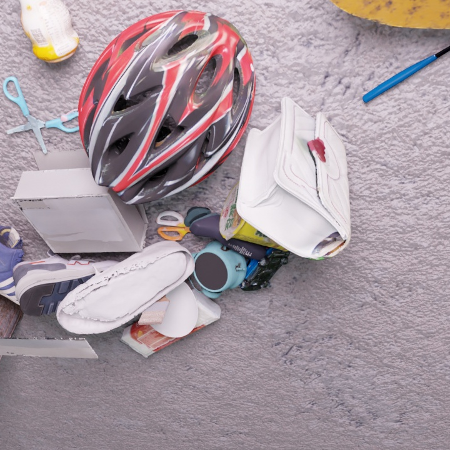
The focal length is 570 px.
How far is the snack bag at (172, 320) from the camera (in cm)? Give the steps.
Edge pixels: (126, 344), (209, 297)
True size parallel to the image plane: about 18.9 cm
Size in pixels = sqrt((209 - 126)^2 + (344 - 297)^2) = 95 px
Depth = focal length * true size / size in pixels = 570 * 18.9 / 95 = 113.4 cm
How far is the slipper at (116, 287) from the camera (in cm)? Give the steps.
Edge pixels: (63, 328), (188, 250)
True size parallel to the image plane: about 24.8 cm
Size in pixels = sqrt((188 - 63)^2 + (328 - 250)^2) = 147 px
Depth = focal length * true size / size in pixels = 570 * 24.8 / 147 = 96.2 cm
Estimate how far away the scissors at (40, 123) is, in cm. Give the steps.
Edge pixels: (2, 88), (78, 129)
True size parallel to the image plane: about 13.1 cm
Size in pixels = sqrt((78 - 2)^2 + (129 - 88)^2) = 86 px
Depth = focal length * true size / size in pixels = 570 * 13.1 / 86 = 86.8 cm
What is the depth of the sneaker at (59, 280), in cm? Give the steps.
Edge pixels: (15, 285), (117, 262)
True size parallel to the image plane: about 19.0 cm
Size in pixels = sqrt((117 - 15)^2 + (285 - 262)^2) = 105 px
Depth = focal length * true size / size in pixels = 570 * 19.0 / 105 = 103.1 cm
